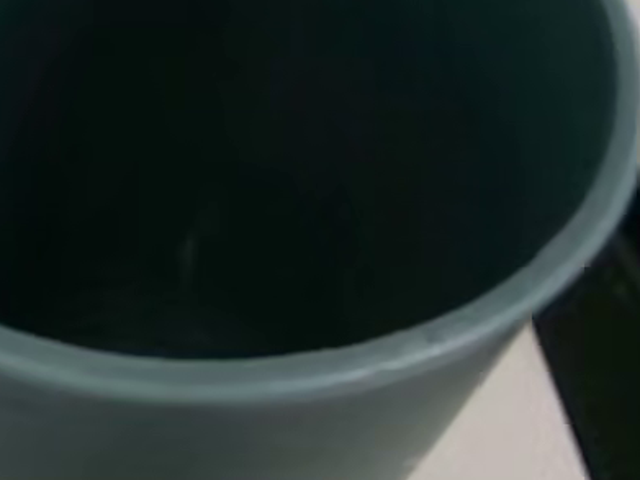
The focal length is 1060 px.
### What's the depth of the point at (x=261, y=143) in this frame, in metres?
Depth: 0.132 metres.

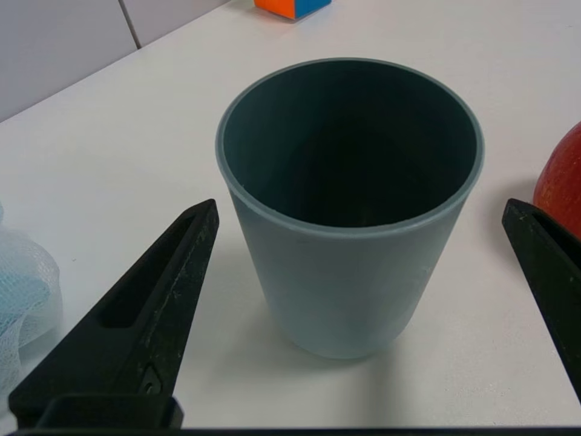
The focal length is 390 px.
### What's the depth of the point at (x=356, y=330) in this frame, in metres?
Depth: 0.130 metres.

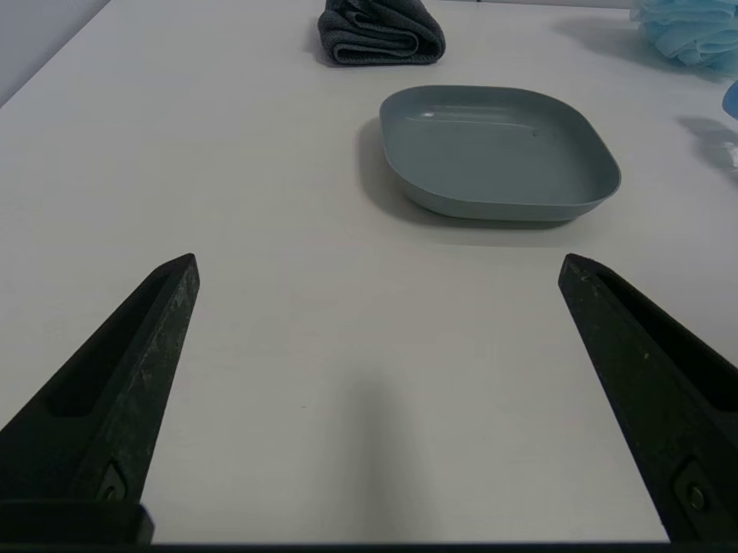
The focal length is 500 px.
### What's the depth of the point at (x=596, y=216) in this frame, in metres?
Depth: 0.292 metres.

